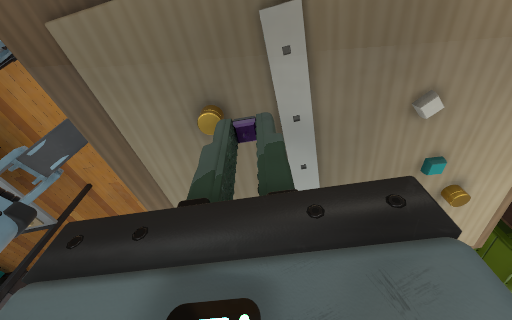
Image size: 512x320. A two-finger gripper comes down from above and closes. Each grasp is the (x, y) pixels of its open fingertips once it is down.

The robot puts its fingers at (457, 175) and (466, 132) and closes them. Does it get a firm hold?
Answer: No

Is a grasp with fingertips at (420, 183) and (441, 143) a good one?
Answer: Yes

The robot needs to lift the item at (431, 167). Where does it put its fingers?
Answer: [[413, 166], [451, 161]]

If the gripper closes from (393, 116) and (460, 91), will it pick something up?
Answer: Yes

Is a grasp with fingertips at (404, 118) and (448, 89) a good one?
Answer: Yes

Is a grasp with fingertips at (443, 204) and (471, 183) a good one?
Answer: Yes

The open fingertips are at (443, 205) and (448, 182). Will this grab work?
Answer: Yes

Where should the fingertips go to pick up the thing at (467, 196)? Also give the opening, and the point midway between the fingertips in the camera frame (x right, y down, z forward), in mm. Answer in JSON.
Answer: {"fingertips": [[434, 202], [471, 182]], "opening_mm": 44, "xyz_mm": [242, 40, 273]}

